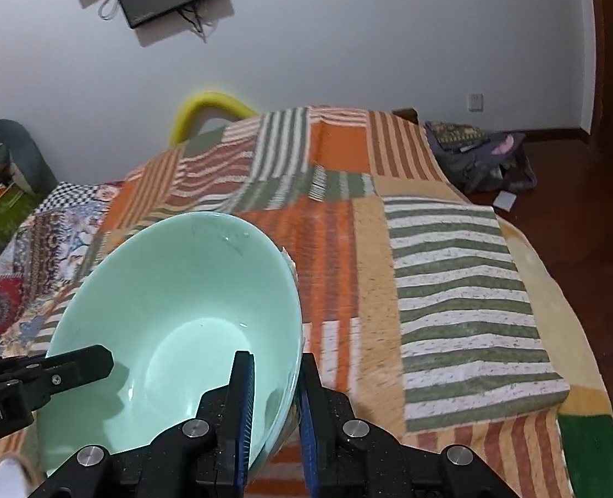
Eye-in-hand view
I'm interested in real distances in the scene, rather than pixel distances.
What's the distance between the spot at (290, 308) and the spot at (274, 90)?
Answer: 145.1 cm
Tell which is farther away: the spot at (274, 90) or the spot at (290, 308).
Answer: the spot at (274, 90)
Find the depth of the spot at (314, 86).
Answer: 137.4 cm
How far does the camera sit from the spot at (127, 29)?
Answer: 107.6 cm
